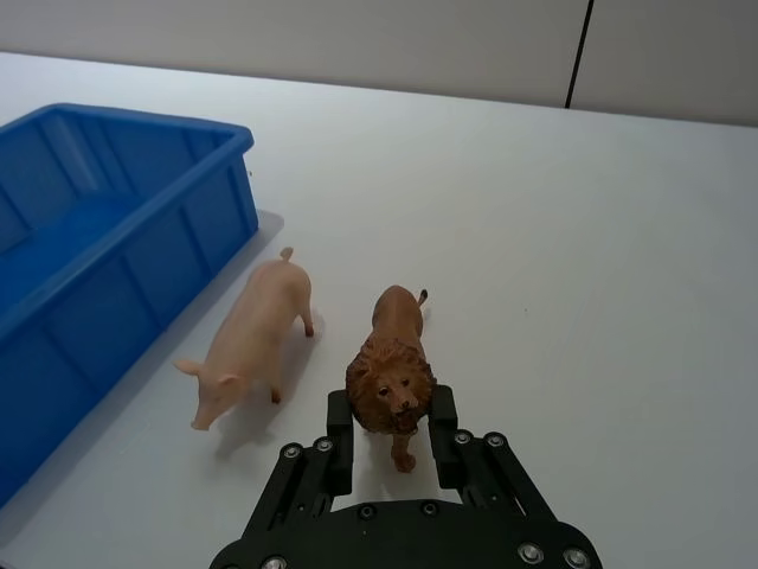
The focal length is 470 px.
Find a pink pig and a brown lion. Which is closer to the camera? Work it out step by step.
Pink pig: pixel (255, 333), depth ~ 20.8 cm
Brown lion: pixel (391, 357), depth ~ 16.7 cm
Compare the depths: 16.7 < 20.8
Closer to the camera: brown lion
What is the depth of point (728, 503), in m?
0.189
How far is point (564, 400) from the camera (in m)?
0.226
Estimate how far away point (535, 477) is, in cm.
20.0
